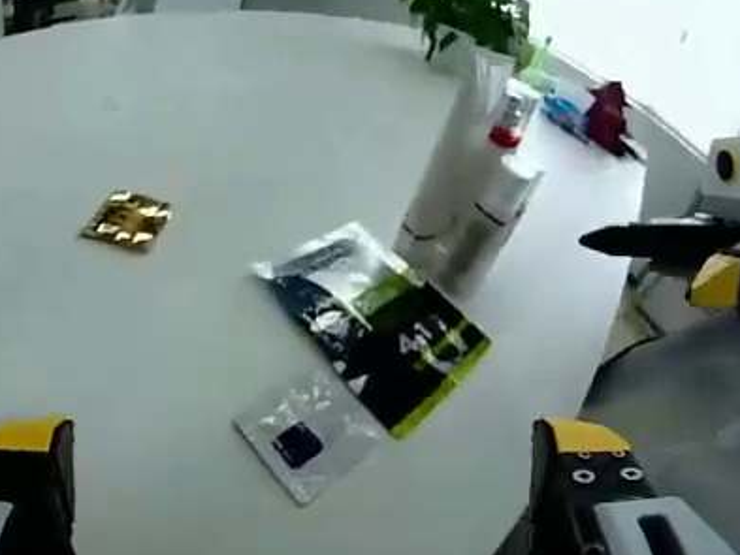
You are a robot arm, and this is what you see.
The direct distance between the round white table near <25, 285> and the spot at <588, 390> works out to 47.0 centimeters.
Straight-line distance, the gold foil square near <127, 219> to the spot at <588, 356>: 43.2 centimeters.
A straight line from the spot at <213, 47> to the spot at <68, 72> would be 29.6 centimeters long.
The camera sees the spot at <588, 356> at a depth of 34.1 centimeters.
